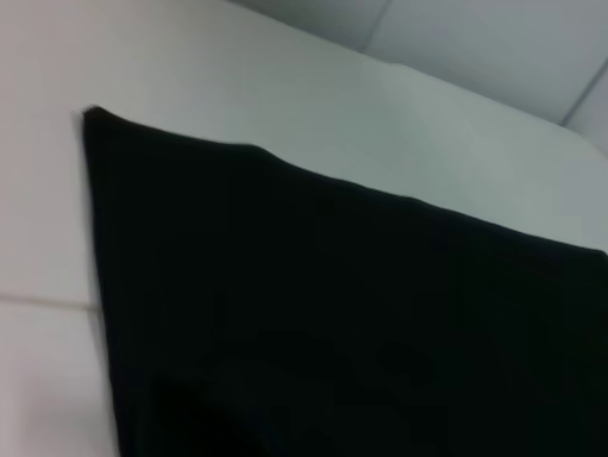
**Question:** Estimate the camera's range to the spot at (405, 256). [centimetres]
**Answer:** 52.5 cm.

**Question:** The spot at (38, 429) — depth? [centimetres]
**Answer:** 27.2 cm.

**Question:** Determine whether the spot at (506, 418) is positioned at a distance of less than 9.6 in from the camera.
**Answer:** No.

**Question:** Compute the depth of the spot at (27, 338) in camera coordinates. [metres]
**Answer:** 0.305 m.

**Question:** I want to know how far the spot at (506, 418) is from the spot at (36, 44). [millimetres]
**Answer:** 408 mm.

